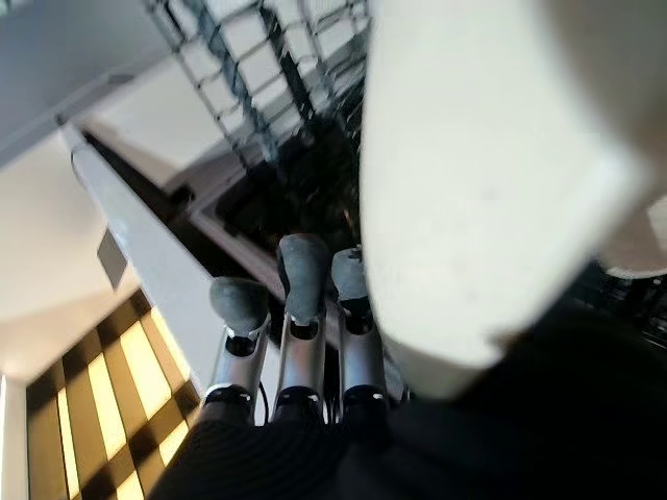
Estimate how far from the lens point (239, 133) is.
Answer: 44.3 centimeters.
Depth of point (207, 34) from the viewer?
Answer: 30.6 centimeters.
Given point (227, 56) and point (208, 199), return the one closer to the camera.
Answer: Point (227, 56).
please estimate depth for point (262, 138)
Answer: 42.0 centimeters.
Camera-to-point (275, 24) range?
Answer: 41.8 centimeters.
Quick one: depth of point (206, 39)?
Answer: 30.7 centimeters.
Measure how far point (262, 138) and point (239, 133) are from each other.
Answer: 4.5 centimeters.
